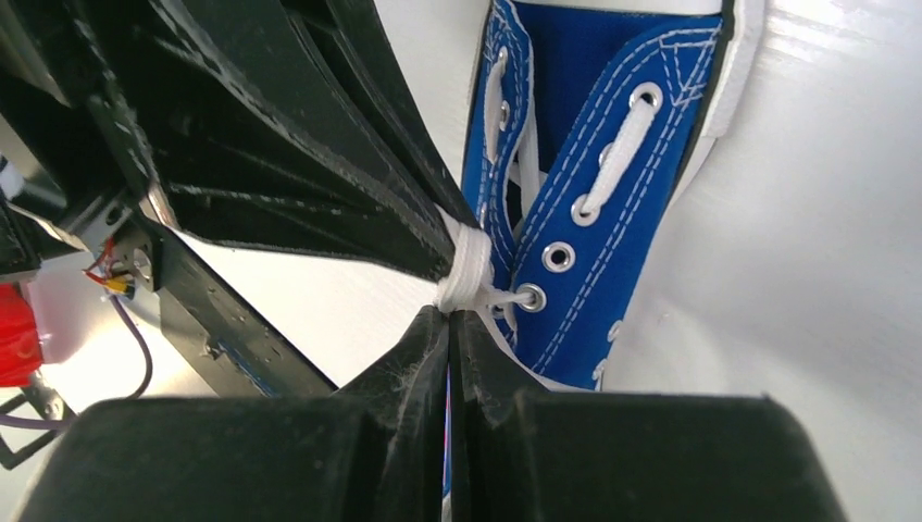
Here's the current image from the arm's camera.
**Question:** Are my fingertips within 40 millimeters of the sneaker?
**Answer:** no

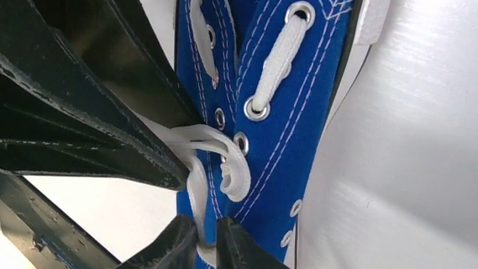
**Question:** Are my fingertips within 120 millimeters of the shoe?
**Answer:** yes

